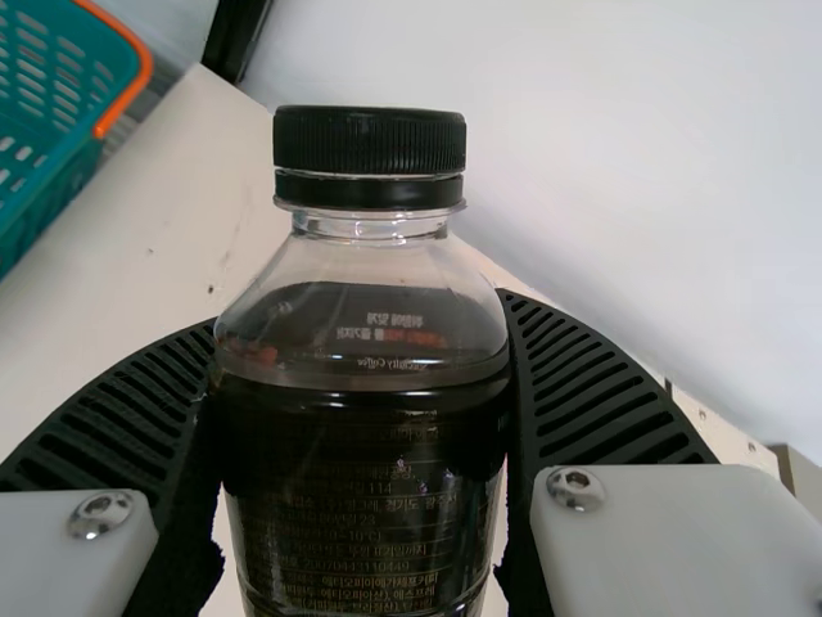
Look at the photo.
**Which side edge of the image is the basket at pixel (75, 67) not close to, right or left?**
right

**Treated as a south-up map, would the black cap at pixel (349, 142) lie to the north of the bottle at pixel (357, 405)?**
no

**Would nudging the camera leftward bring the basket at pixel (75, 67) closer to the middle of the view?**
yes

